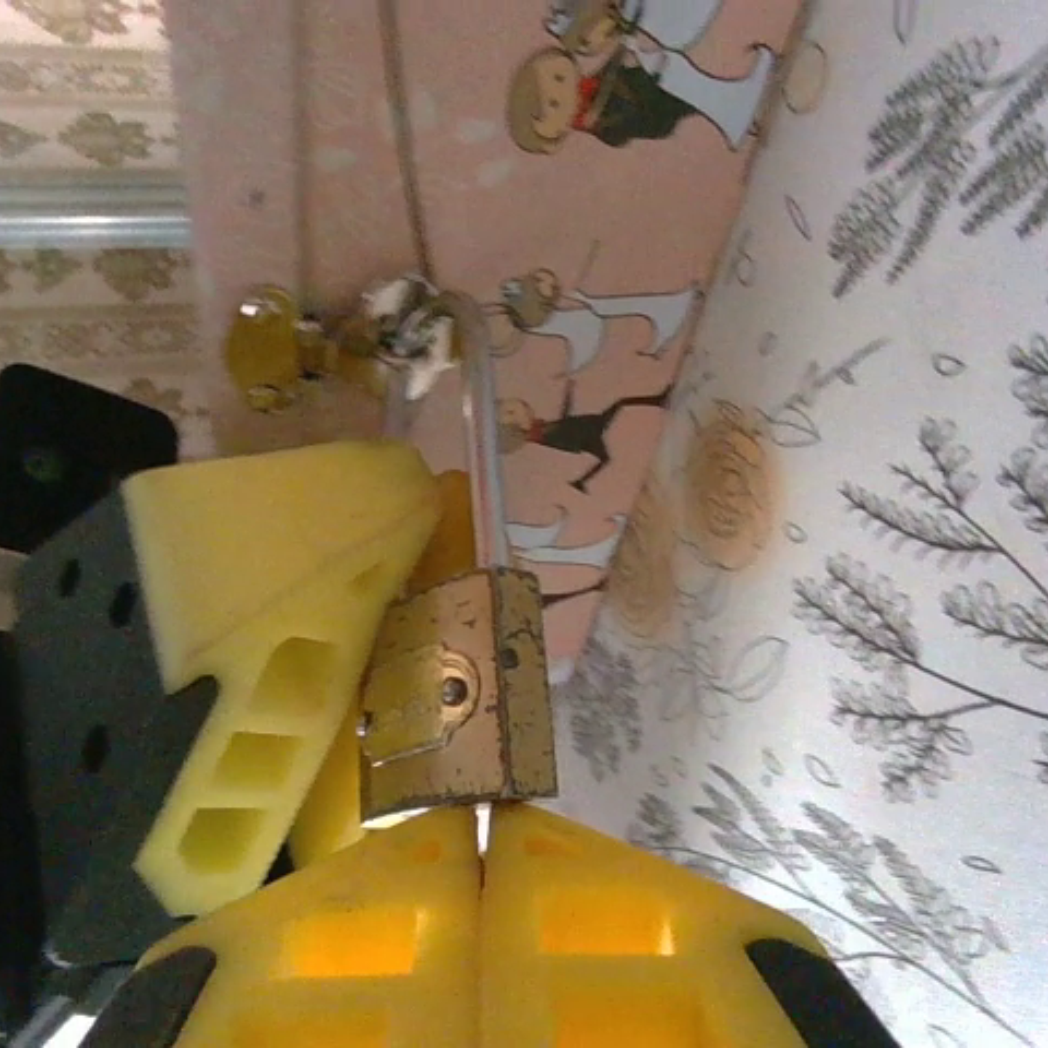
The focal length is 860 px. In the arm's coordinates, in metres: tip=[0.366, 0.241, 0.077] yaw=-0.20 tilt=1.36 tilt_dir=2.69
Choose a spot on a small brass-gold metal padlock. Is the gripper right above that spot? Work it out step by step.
Small brass-gold metal padlock: at (457, 715)
Going straight down, the gripper lands at: (945, 777)
Offset right in the picture ≈ -0.006 m
Offset up in the picture ≈ 0.013 m
Picture right, in the arm's axes = (cos(yaw), sin(yaw)) = (cos(-0.20), sin(-0.20)) = (0.980, -0.199)
Picture up, in the arm's axes = (-sin(yaw), cos(yaw)) = (0.199, 0.980)
Move = offset right × picture right + offset up × picture up = -0.006 × (0.980, -0.199) + 0.013 × (0.199, 0.980) = (-0.003, 0.014) m
New position = tip + move = (0.366, 0.241) + (-0.003, 0.014) = (0.363, 0.255) m
Length of the move = √((-0.003)² + 0.014²) = 0.014 m
Lined up (within 0.02 m)? 0.014 < 0.02, so yes
